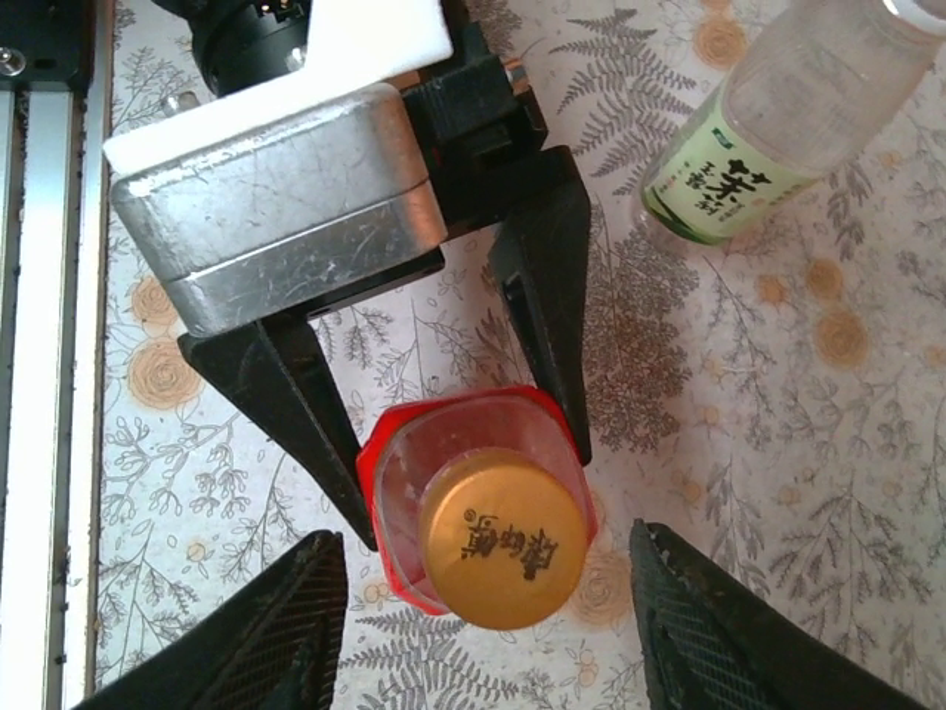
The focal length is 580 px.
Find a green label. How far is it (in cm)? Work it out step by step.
Pixel: (717, 185)
Opposite edges: (680, 143), (756, 219)
Apparent span = sqrt((756 - 680)**2 + (219 - 143)**2) = 107 px
Actual span ~ 5.4 cm
Distance from the camera = focal length * actual span / apparent span = 580 * 5.4 / 107 = 29.3 cm
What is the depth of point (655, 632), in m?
0.08
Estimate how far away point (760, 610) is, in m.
0.06
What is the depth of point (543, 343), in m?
0.15
